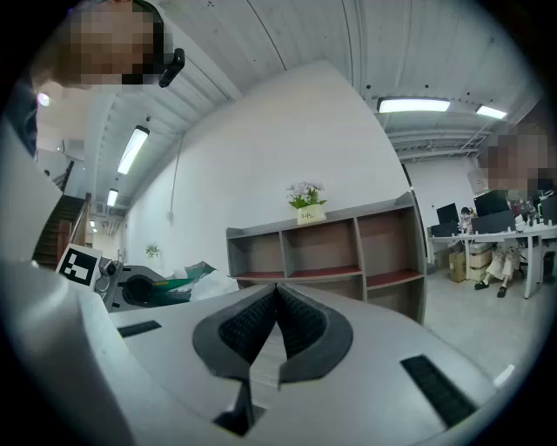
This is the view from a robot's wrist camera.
Depth estimate for the point at (327, 280), please. Answer in cm. A rough figure will do. Just the number. -> 57
Work out how far the point at (271, 100) is from the camera's viewpoint. Answer in cm. A rough figure will do. Just the number. -> 90
How far does the camera sit from the point at (288, 231) in cm? A rough figure will do. Just the number. -> 61
Range to the point at (392, 149) in cm? A rough figure will do. Just the number. -> 52
Let me know the depth of the point at (385, 192). Answer in cm. A rough figure will do. Just the number. -> 52
Distance from camera: which is greater, the point at (231, 222) or the point at (171, 174)? -> point at (171, 174)
